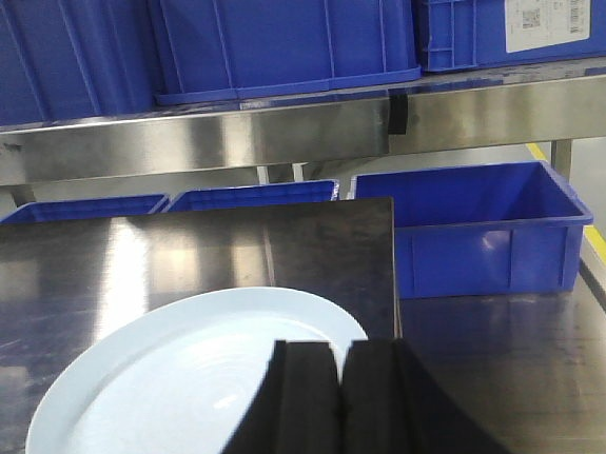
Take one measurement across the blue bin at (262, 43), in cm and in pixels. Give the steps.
Real span ≈ 30.1 cm
Opposite edges: (159, 52), (412, 32)
Apparent span = √((412 − 159)² + (52 − 32)²) = 254 px
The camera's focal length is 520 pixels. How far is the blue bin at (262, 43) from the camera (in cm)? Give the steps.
Depth = focal length × real span ÷ apparent span = 520 × 30.1 ÷ 254 = 61.6 cm
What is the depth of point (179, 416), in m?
0.295
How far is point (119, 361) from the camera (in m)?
0.325
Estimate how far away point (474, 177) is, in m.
1.270
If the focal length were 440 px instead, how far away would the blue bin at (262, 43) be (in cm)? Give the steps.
Depth = focal length × real span ÷ apparent span = 440 × 30.1 ÷ 254 = 52.1 cm
